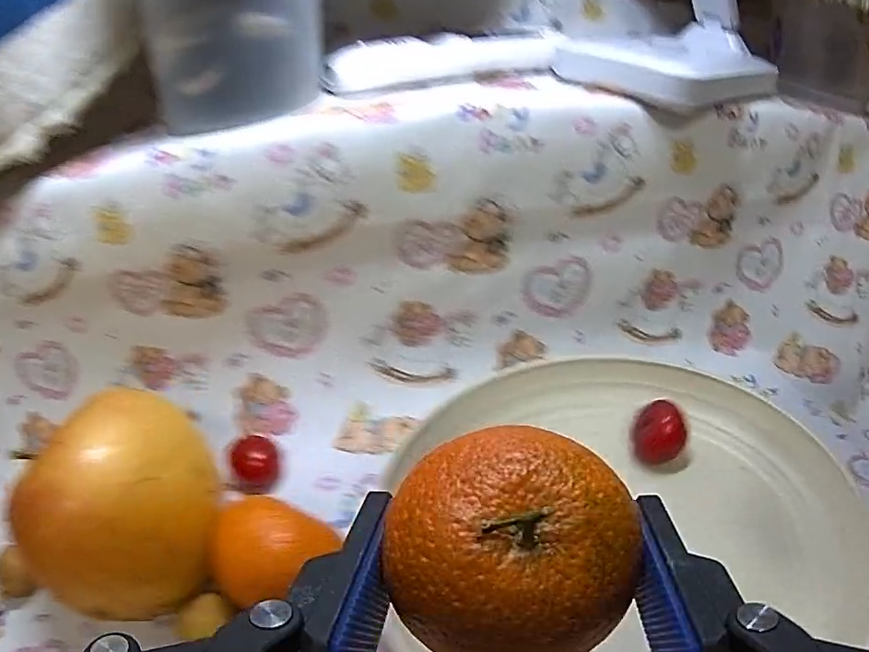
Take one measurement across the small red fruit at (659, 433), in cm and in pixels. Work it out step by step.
Actual span ~ 2.9 cm
Edge pixels: (659, 400), (659, 465)
Span in the image = 465 - 400 = 65 px
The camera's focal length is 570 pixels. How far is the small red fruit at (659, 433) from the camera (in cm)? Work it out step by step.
Depth = focal length * actual span / span in the image = 570 * 2.9 / 65 = 25.4 cm
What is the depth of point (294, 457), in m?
0.25
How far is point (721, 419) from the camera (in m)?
0.26
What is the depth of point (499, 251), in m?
0.26
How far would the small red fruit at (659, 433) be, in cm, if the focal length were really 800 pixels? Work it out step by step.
Depth = focal length * actual span / span in the image = 800 * 2.9 / 65 = 35.7 cm
